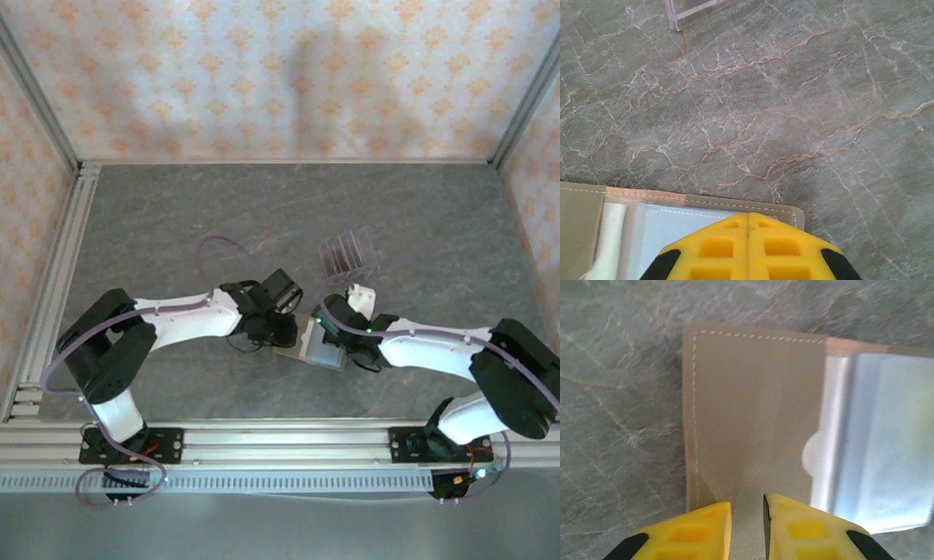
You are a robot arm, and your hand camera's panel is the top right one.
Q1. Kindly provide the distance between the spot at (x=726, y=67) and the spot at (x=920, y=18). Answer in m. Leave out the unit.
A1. 0.10

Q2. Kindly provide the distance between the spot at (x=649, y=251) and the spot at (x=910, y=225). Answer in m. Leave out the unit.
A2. 0.12

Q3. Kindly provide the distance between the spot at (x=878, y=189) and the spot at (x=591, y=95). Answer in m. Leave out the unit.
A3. 0.16

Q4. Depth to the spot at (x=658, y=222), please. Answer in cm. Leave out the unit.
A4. 11

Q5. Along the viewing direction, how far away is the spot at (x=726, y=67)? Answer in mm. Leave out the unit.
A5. 124

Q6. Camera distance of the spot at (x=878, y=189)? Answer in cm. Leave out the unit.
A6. 10

